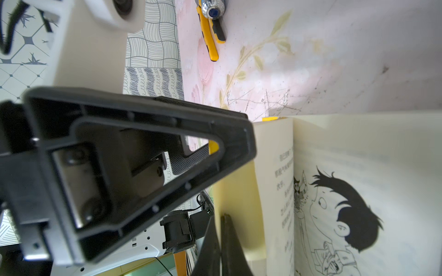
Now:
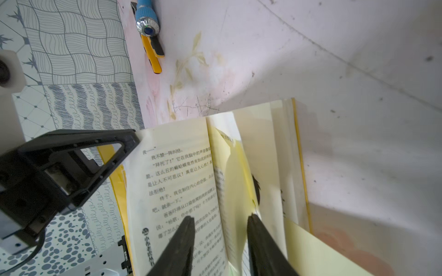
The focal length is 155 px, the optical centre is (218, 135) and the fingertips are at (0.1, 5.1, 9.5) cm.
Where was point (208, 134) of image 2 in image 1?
[294, 139]
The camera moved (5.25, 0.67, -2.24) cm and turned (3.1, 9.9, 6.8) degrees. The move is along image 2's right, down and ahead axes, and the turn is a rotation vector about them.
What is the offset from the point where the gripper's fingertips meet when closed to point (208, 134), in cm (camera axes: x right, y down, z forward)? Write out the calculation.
In image 1: (294, 139)
Lens distortion: small
Without the rotation = (294, 139) rotated by (-3.1, -9.9, -6.8) degrees = (264, 140)
Shift in x = 264 − 208 = 56 px
Pixels from centre = 264 − 218 = 46 px
Depth = (focal length × move right − pixels from centre × move ahead) ÷ shift = (155 × 5.25 − 46 × (-2.24)) ÷ 56 = (813.75 − (-103.04)) ÷ 56 = 916.79 ÷ 56 = 16.4 cm
Right of the camera = (x − centre x) × depth ÷ focal length = (208 − 218) × 16.4 ÷ 155 = -1.1 cm
Down from the camera = (y − centre y) × depth ÷ focal length = (134 − 135) × 16.4 ÷ 155 = -0.1 cm
Offset = (right, down, depth) − fingertips = (-1.1, -0.1, 16.4) − (0.1, 5.1, 9.5) = (-1.2, -5.2, 6.9) cm
Between the fingers? no
